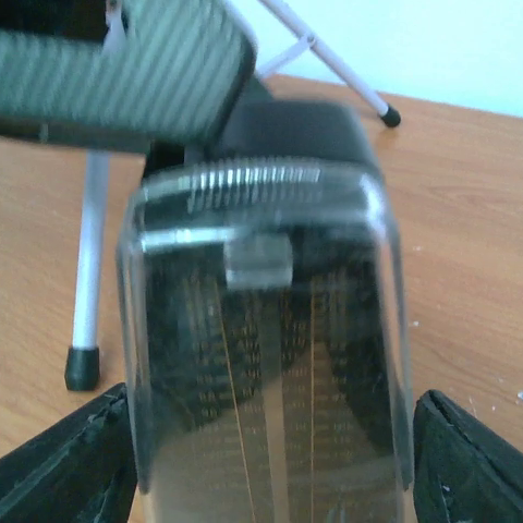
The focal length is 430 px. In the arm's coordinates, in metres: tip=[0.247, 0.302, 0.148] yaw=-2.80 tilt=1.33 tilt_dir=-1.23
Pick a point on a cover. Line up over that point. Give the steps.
Cover: at (268, 469)
Going straight down, the gripper lands at: (279, 404)
Error right in the image ≈ -0.002 m
Error up in the image ≈ -0.020 m
Image right, in the arm's axes = (cos(yaw), sin(yaw)) = (cos(-2.80), sin(-2.80)) = (-0.942, -0.335)
Image up, in the arm's axes = (-sin(yaw), cos(yaw)) = (0.335, -0.942)
Move = error right * image right + error up * image up = -0.002 * (-0.942, -0.335) + (-0.020) * (0.335, -0.942) = (-0.005, 0.020) m
New position = tip + move = (0.247, 0.302) + (-0.005, 0.020) = (0.242, 0.322) m
Length of the move = sqrt((-0.005)^2 + 0.020^2) = 0.021 m
Lined up already (within 0.02 m)? 0.021 >= 0.02, so no
